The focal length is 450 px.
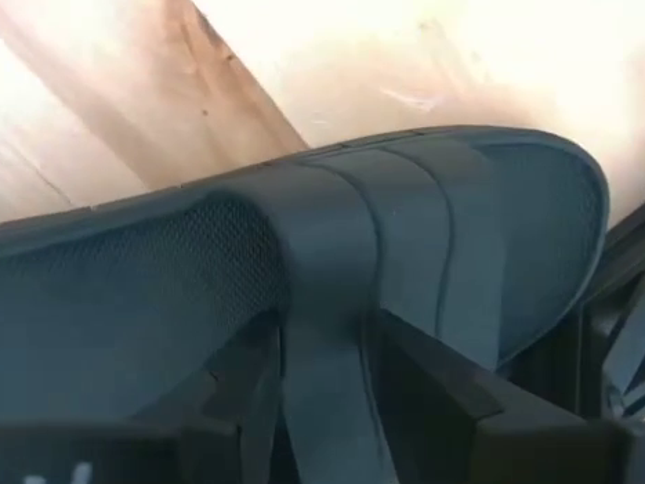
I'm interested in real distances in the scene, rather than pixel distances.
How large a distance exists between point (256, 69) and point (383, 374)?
0.095 metres

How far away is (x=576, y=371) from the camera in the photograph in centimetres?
17.2

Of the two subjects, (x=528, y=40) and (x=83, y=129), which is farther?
(x=528, y=40)

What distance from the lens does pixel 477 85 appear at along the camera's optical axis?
15.6cm

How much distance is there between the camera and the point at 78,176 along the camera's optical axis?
0.428 feet

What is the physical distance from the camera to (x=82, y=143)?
128 mm

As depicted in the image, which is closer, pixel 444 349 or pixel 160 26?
pixel 444 349

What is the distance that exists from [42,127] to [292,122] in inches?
2.92

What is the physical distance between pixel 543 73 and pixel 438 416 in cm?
13.7

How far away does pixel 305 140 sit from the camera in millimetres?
146

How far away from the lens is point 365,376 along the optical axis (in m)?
0.109

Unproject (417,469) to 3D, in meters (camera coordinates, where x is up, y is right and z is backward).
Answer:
(-0.040, 0.017, -0.079)

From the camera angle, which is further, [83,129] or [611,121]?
[611,121]

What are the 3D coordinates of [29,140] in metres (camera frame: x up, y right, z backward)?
(0.029, -0.085, -0.123)

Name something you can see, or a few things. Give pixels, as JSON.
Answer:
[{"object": "black slide", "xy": [124, 299]}]

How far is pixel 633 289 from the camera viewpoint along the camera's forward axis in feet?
0.582

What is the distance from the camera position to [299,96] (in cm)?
14.1

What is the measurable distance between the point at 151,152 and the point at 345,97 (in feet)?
0.209
